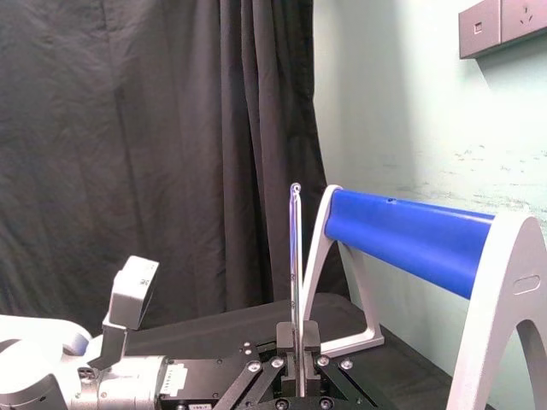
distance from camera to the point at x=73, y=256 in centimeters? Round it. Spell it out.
one hundred twenty centimetres
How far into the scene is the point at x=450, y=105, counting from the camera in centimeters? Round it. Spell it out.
seventy-four centimetres
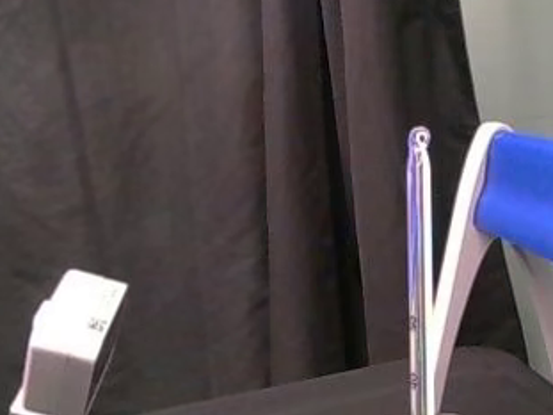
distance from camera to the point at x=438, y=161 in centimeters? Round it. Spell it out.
ninety-eight centimetres
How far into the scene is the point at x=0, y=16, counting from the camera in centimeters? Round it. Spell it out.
one hundred twenty centimetres
